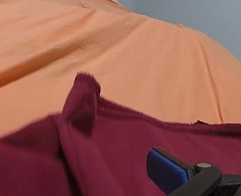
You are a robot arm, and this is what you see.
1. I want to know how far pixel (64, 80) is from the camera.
324 mm
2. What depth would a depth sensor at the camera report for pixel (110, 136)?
233 mm
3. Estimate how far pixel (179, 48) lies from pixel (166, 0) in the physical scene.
2144 mm
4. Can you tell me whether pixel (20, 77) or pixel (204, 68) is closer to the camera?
pixel (20, 77)
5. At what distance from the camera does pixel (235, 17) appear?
1860 mm
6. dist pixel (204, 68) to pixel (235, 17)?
1575 mm
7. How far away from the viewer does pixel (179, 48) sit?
597 mm
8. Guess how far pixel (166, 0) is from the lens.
2536 mm
